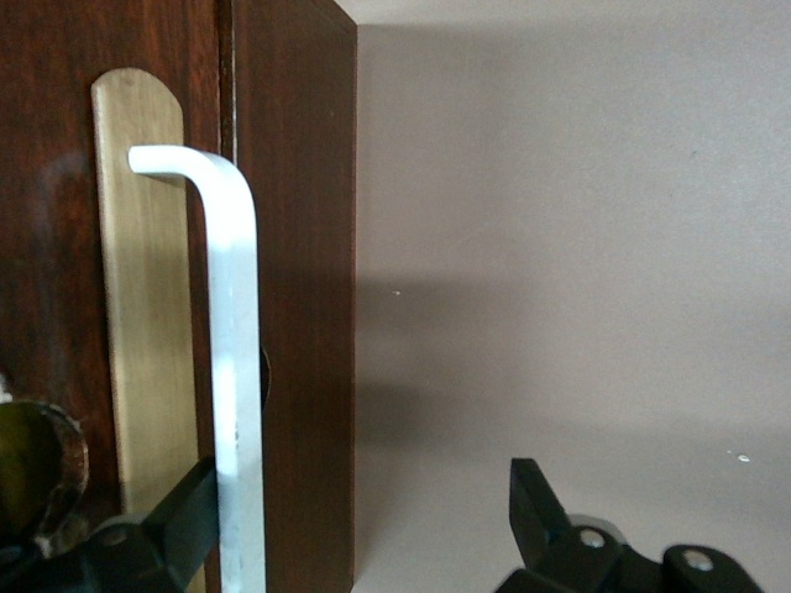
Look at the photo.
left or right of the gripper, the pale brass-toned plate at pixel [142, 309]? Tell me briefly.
left

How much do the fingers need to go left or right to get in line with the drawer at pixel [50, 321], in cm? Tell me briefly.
From here, 7 centimeters left.

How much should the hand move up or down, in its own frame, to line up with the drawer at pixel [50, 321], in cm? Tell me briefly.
That's 6 centimeters up, gripper frame.

